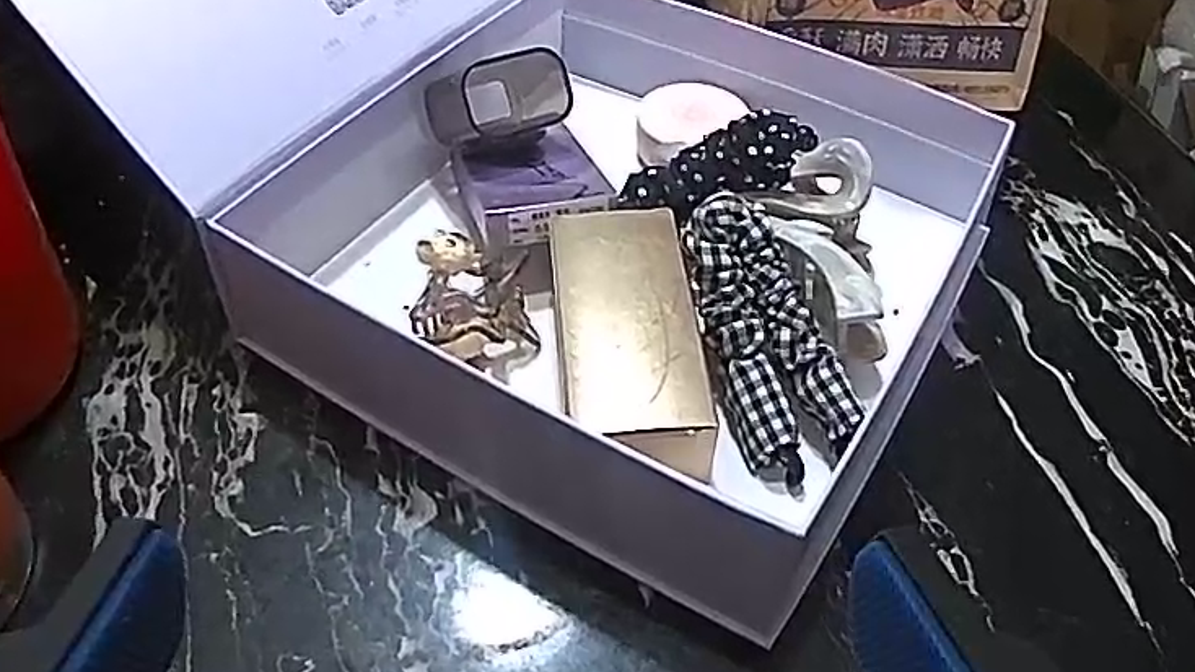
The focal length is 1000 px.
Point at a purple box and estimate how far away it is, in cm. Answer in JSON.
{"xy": [538, 179], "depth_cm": 37.6}
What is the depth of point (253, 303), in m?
0.34
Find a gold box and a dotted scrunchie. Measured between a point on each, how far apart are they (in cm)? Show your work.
Gold box: at (629, 344), depth ≈ 30.7 cm
Dotted scrunchie: at (718, 165), depth ≈ 35.6 cm
Gap across the image ≈ 7.2 cm
Depth gap = 35.6 - 30.7 = 4.9 cm
Straight-line distance = sqrt(gap across the image^2 + depth gap^2) = sqrt(7.2^2 + 4.9^2) = 8.7 cm
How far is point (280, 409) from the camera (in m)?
0.35
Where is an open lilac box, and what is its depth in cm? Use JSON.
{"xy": [658, 524], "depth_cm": 26.9}
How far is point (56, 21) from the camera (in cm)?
33.5
